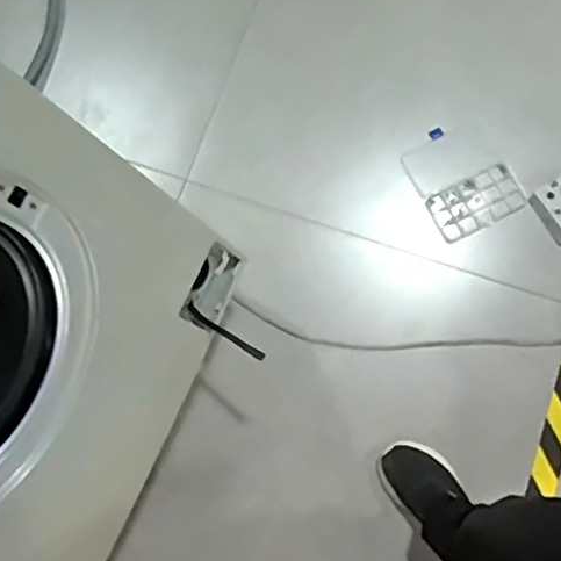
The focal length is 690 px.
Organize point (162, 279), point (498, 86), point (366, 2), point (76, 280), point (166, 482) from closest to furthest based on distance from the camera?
point (76, 280)
point (162, 279)
point (166, 482)
point (498, 86)
point (366, 2)

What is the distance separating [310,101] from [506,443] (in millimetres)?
769

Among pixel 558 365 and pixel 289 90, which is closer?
pixel 558 365

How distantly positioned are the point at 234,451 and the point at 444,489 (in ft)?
1.20

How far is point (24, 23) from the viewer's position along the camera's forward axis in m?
1.46

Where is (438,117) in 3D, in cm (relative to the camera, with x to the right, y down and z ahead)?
(31.8, -32.7, 136.6)

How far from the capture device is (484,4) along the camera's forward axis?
140.5 cm

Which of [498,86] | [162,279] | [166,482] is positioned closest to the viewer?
[162,279]

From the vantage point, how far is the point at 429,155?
51.79 inches

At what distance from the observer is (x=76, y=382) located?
0.89 metres

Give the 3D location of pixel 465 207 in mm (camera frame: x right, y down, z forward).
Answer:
(351, -139, 1293)

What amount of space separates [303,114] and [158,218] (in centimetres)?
63.2

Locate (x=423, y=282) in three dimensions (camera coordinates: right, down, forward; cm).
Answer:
(27.1, 0.4, 129.6)

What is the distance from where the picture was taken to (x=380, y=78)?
1.41 meters

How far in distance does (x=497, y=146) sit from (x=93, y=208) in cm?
83.3

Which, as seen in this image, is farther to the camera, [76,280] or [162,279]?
[162,279]

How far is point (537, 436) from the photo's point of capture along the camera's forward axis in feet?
3.92

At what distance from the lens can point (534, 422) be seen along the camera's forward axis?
3.954ft

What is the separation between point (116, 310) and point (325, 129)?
0.71 m

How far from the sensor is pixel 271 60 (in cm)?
139.6

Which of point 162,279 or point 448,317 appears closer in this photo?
point 162,279

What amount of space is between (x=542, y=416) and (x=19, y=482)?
856 millimetres

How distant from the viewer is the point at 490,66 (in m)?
1.35
